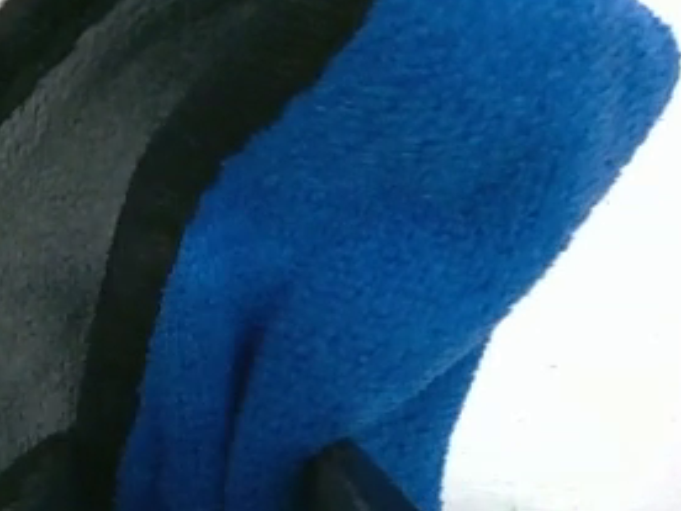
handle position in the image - no handle in view
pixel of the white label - no white label in this image
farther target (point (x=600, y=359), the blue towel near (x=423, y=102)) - point (x=600, y=359)
